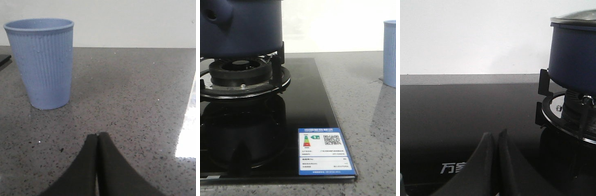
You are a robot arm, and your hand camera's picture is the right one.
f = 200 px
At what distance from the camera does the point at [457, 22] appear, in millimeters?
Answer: 499 millimeters
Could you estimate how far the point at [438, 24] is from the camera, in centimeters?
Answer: 49.5 centimeters
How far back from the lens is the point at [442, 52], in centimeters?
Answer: 52.6 centimeters
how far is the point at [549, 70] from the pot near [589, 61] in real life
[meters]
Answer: 0.082 meters
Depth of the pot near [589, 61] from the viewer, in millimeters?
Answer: 244 millimeters
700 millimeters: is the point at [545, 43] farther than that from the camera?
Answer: No
